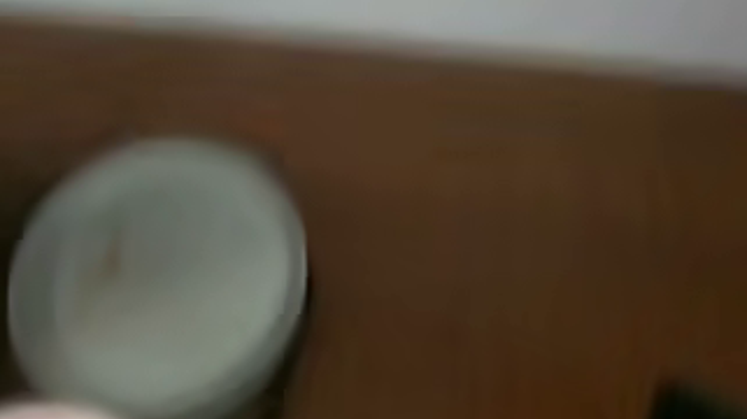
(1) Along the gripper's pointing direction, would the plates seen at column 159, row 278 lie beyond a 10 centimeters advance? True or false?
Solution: True.
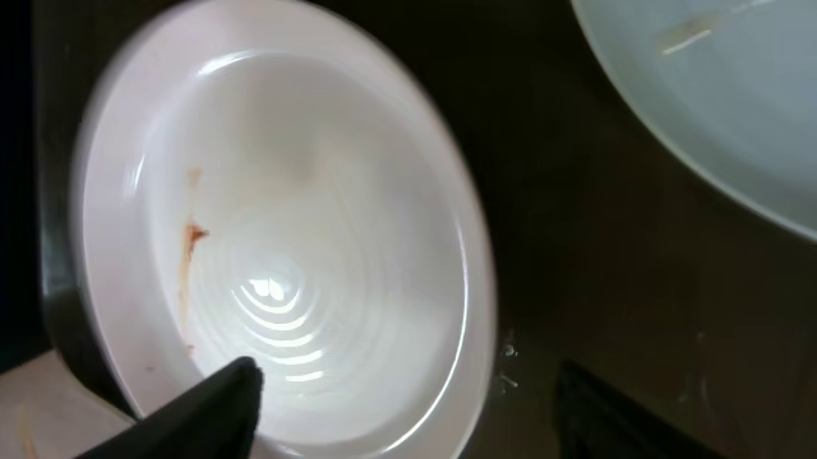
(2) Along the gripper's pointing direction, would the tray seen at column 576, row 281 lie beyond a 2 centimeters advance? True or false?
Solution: True.
